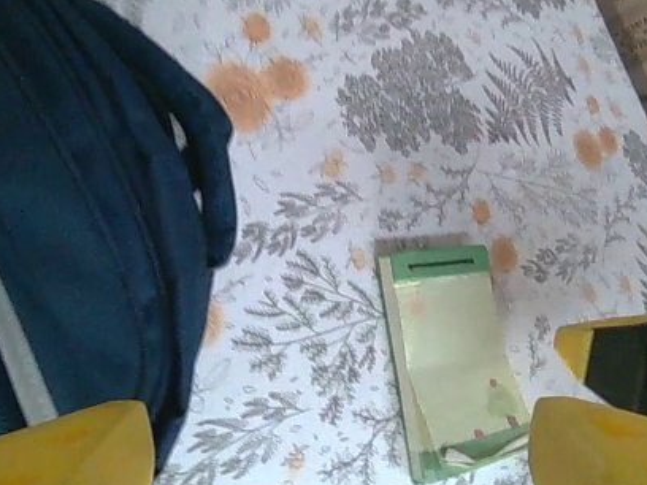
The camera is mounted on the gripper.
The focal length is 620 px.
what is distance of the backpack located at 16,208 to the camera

22.0 cm.

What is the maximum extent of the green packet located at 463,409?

13.9 cm.

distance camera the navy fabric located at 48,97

23.5 cm.

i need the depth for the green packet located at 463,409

39.4 cm.

